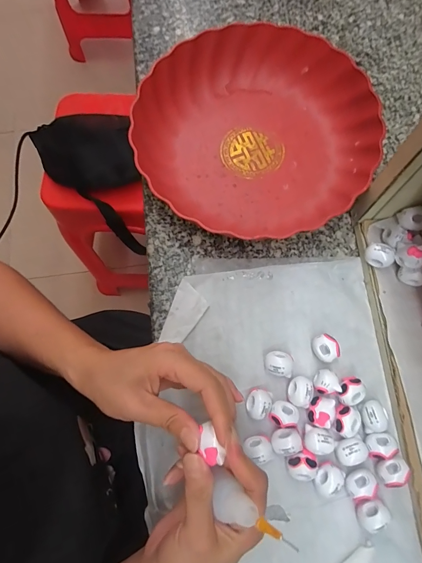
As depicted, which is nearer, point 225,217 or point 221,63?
point 225,217

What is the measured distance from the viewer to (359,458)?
0.838 feet

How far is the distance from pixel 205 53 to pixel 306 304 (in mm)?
297

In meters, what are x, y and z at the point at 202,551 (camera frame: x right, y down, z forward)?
(-0.005, 0.168, 0.190)

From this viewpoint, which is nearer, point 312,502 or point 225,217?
point 312,502

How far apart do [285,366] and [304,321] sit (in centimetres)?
5.2

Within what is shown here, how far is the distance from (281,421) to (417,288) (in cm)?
18.0

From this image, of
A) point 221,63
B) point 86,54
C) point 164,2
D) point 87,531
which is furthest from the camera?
point 86,54

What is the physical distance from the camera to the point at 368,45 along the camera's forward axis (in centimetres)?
40.6

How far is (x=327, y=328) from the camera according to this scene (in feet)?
0.982

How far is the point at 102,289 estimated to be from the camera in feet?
3.237

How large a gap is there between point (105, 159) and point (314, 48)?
16.72 inches

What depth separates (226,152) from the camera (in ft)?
1.191

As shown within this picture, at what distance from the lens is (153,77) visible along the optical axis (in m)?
0.343

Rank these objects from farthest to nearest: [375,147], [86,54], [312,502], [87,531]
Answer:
[86,54] → [375,147] → [312,502] → [87,531]

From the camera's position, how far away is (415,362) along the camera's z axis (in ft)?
0.900

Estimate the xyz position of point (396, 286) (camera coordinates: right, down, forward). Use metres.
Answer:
(0.176, 0.006, 0.296)

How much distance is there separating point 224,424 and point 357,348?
0.544 ft

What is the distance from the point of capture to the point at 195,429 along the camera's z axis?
0.204 metres

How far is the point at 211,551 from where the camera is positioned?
0.192 metres

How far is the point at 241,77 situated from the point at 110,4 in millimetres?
1868

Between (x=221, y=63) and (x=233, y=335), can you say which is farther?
(x=221, y=63)

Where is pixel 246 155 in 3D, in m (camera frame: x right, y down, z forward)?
(0.041, -0.139, 0.363)
